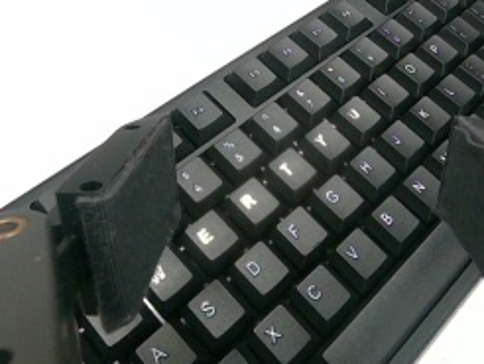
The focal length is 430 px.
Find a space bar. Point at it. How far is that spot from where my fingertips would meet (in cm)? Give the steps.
Where the fingertips would meet: at (300, 166), depth ≈ 10.8 cm
Space bar: at (359, 353), depth ≈ 13.0 cm
Forward = object depth - fingertip depth = 13.0 - 10.8 = 2.2 cm
Right of the fingertips ≈ 1.9 cm
Down from the fingertips ≈ 5.6 cm
Straight-line distance = √(forward² + right² + down²) = √(2.2² + 1.9² + 5.6²) = 6.3 cm
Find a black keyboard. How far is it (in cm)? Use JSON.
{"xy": [317, 276], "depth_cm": 13.8}
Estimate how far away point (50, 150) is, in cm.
17.0
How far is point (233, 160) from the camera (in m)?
0.153
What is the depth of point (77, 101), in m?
0.183
